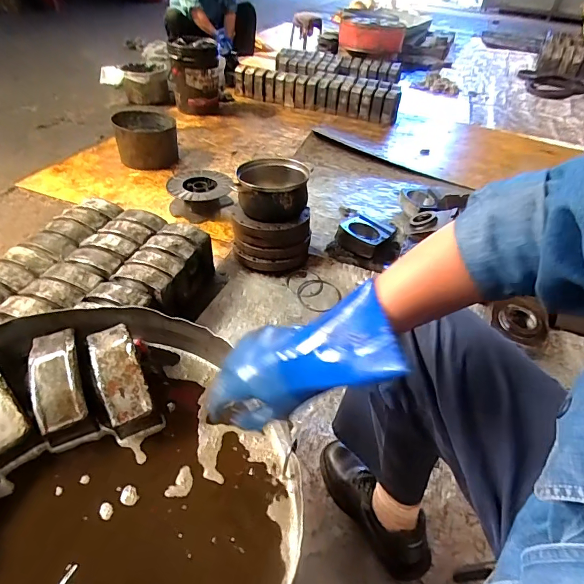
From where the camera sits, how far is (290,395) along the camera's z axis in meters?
0.397

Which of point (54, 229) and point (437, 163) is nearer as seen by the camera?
point (54, 229)

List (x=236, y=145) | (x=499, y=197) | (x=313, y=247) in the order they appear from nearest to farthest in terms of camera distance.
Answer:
(x=499, y=197) → (x=313, y=247) → (x=236, y=145)

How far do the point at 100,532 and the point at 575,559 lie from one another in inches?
19.05

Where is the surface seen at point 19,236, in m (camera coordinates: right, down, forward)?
(-1.020, -0.208, 1.500)

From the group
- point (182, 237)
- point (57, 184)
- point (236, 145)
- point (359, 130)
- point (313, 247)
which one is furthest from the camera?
point (359, 130)

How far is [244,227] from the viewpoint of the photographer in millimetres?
1240

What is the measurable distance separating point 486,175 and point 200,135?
5.042 feet

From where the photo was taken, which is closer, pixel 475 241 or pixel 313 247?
pixel 475 241

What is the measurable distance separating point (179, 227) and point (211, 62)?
1637mm

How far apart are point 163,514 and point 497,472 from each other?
40.3cm

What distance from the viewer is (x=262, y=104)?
2669 millimetres

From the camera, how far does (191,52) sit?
7.461ft

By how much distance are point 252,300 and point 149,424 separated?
658 millimetres

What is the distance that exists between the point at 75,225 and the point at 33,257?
158 millimetres

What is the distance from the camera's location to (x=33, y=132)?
2236 millimetres

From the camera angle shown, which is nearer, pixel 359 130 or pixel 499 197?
pixel 499 197

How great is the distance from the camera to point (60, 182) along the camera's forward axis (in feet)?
5.985

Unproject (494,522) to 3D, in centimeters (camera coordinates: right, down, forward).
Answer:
(22.7, 25.9, 45.0)

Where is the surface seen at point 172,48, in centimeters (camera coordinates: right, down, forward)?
(-69.3, -140.7, 231.6)

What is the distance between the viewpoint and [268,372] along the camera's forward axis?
0.399 meters

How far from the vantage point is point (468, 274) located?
367 millimetres

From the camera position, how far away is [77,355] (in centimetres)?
57.7
